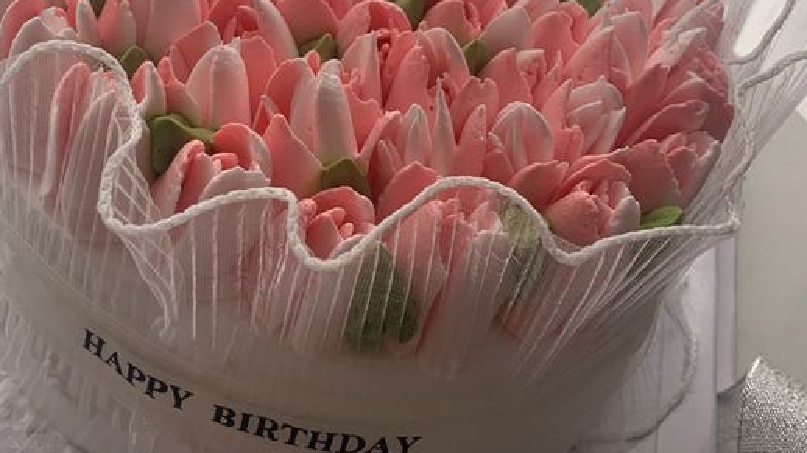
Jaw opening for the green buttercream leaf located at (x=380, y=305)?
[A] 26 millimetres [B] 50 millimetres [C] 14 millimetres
[C]
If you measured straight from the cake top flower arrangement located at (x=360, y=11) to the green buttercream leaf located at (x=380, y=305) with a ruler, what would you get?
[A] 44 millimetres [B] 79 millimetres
[B]
